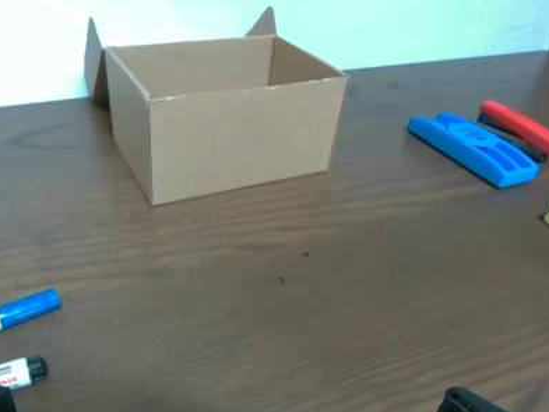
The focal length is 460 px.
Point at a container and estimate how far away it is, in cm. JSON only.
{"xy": [227, 119], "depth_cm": 37.8}
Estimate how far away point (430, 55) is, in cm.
77.5
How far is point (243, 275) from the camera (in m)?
0.345
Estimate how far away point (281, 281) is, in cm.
34.3
